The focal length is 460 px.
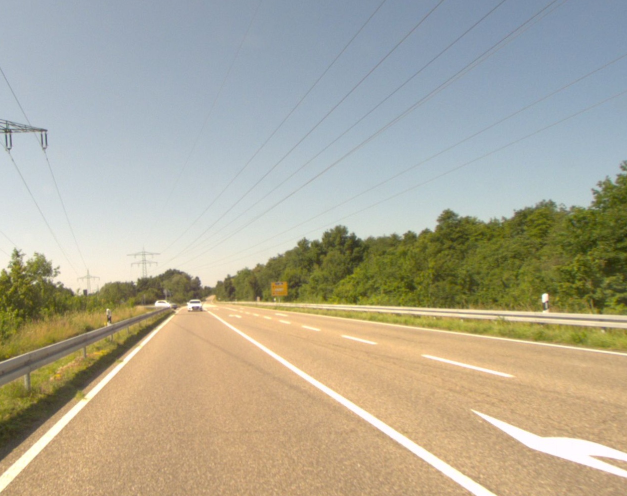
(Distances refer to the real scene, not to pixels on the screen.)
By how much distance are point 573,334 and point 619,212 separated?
38.8 ft

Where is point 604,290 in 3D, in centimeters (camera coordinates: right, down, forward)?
(1174, 201, 2370)

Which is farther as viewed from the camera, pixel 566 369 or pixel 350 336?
pixel 350 336

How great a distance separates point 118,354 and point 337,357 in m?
6.12

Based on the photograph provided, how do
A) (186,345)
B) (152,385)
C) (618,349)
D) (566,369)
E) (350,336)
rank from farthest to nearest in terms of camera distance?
(350,336)
(186,345)
(618,349)
(566,369)
(152,385)

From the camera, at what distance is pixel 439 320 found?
21.5 m

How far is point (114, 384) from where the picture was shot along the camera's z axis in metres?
7.94

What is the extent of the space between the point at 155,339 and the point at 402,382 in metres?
11.3

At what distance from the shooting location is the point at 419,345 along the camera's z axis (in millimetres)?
15389

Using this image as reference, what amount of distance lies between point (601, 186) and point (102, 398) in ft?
92.2

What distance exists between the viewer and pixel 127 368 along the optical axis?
1001 centimetres

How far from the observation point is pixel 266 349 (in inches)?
568

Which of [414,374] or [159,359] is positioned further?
[159,359]

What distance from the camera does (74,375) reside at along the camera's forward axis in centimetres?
845

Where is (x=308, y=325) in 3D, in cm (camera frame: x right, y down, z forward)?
(-56, 431, 2610)

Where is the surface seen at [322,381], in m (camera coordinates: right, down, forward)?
(0.08, 2.61, 9.05)

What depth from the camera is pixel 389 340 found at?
1726cm

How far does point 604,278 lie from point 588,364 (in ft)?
46.8

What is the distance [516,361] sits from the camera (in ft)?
38.9

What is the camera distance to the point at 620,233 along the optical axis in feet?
78.4

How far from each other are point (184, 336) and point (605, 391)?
13.8m

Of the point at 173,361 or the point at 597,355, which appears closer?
the point at 173,361

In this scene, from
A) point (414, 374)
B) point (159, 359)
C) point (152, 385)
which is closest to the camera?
point (152, 385)
